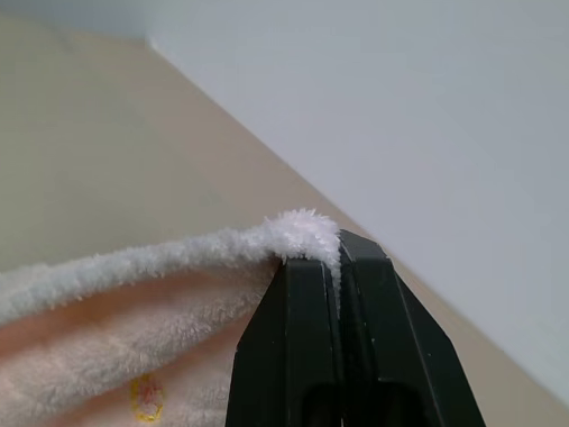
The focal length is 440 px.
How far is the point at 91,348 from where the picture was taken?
93mm

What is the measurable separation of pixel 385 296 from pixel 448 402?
1.9cm

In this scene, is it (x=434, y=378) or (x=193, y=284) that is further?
(x=193, y=284)

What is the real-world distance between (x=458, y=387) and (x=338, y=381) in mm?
17

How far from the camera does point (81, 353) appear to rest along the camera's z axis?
0.093 m

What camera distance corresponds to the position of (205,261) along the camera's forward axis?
82 mm

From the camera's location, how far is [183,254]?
81 mm

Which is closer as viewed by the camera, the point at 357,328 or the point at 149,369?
the point at 357,328

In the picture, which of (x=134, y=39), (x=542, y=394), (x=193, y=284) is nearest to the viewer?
(x=193, y=284)

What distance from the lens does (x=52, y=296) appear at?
0.080 meters

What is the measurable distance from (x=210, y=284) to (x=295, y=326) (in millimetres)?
27

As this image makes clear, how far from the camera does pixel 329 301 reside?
7.7cm

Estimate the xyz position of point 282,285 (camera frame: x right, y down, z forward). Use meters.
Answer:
(0.000, 0.012, 0.075)

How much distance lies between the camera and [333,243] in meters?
0.085

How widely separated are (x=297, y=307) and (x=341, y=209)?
600 millimetres

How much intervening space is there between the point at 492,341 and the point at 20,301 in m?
0.595

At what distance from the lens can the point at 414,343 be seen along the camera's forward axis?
6.6cm

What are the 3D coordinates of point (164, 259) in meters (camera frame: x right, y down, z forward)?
(-0.022, 0.008, 0.081)

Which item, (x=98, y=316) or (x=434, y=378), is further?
(x=98, y=316)

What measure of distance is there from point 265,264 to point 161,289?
0.071 ft

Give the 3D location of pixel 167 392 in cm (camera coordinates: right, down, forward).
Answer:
(-2.9, 4.4, 10.8)

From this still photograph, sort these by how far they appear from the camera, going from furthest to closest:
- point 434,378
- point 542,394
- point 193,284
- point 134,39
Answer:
point 134,39
point 542,394
point 193,284
point 434,378

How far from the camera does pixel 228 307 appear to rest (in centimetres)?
8.9
